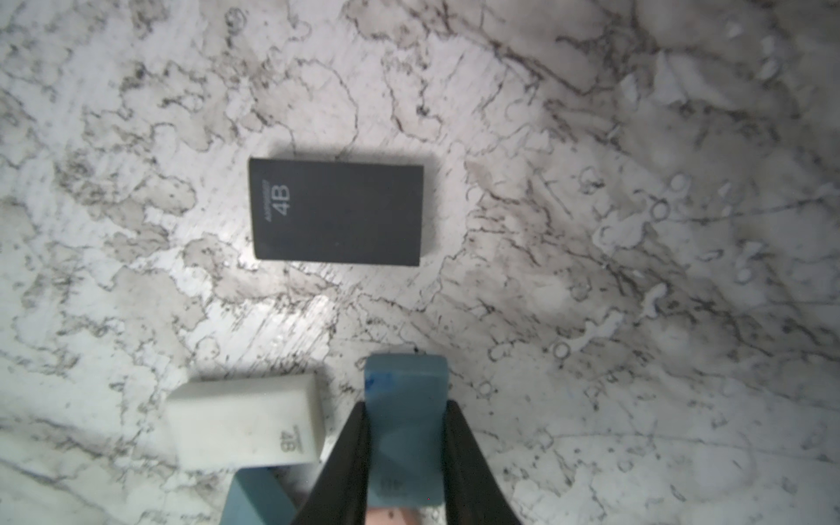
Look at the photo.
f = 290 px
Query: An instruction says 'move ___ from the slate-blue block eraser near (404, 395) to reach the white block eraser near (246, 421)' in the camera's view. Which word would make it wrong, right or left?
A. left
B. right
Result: B
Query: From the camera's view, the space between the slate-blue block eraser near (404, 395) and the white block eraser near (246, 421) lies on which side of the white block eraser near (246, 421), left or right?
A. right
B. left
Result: A
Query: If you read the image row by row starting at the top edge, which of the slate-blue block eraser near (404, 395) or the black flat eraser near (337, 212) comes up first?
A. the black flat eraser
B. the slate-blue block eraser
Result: A
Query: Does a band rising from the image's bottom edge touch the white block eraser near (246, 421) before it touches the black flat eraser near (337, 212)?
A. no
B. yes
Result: B
